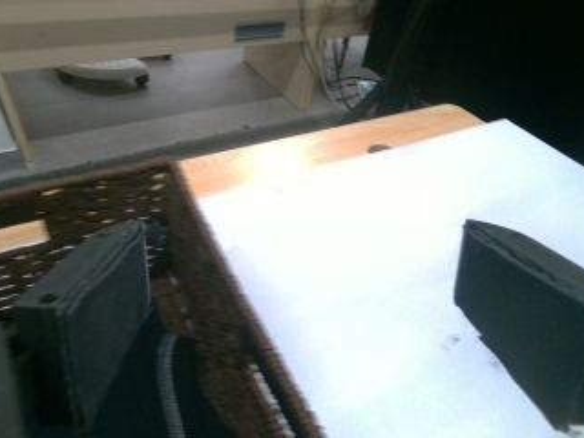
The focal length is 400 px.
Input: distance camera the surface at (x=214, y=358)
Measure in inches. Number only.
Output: 10.5
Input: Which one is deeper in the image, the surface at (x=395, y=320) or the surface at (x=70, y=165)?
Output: surface at (x=70, y=165)
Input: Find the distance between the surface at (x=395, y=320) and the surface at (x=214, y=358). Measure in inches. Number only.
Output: 6.6
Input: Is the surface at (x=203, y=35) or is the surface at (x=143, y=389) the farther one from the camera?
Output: surface at (x=203, y=35)
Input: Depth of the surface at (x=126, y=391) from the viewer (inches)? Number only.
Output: 10.4
